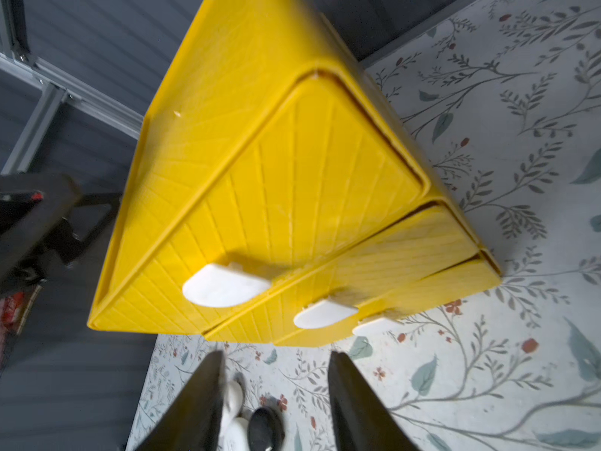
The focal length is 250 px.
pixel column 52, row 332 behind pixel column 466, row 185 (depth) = 26.1 cm
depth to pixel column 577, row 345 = 17.5 cm
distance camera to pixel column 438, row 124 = 27.9 cm
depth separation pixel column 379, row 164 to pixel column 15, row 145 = 39.1 cm
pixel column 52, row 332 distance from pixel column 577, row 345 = 79.7 cm
